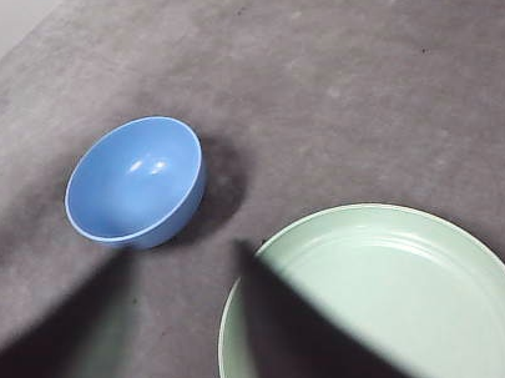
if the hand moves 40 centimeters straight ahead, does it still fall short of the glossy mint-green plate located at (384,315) Nope.
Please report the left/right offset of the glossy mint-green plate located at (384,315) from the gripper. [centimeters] The side offset from the fingertips to the glossy mint-green plate located at (384,315) works out to 13.9 centimeters to the right.
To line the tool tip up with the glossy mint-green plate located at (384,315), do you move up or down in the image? Going by the hand-eye camera, the hand must shift toward the glossy mint-green plate located at (384,315) down.
